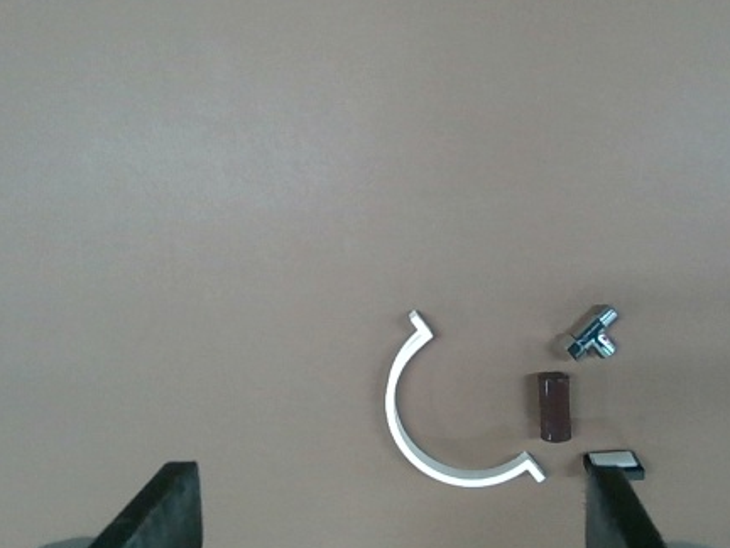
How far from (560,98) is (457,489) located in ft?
1.273

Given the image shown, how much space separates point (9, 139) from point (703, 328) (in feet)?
2.247

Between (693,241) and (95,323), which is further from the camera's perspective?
(95,323)

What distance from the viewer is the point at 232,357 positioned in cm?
64.8

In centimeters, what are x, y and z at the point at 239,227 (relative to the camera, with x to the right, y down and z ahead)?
(-11.7, -4.4, 63.4)

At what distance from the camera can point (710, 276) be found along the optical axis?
1.953 ft

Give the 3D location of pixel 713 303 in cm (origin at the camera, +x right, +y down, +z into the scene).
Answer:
(33.5, 2.9, 59.8)

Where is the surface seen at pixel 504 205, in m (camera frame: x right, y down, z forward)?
(0.132, -0.065, 0.608)

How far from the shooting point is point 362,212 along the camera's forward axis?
0.622 meters

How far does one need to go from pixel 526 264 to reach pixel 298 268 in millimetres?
217

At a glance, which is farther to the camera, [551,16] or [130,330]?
[130,330]

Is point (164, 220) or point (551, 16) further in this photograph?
point (164, 220)

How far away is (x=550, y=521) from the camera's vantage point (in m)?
0.634

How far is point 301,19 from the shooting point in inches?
23.97

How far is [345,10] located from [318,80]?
0.069 m

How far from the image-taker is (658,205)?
593 mm

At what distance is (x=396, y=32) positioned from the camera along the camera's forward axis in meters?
0.601

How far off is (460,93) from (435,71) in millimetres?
31

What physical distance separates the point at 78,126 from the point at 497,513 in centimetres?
54.6

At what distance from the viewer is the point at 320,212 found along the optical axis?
24.62 inches

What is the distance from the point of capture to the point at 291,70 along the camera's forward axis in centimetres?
61.5
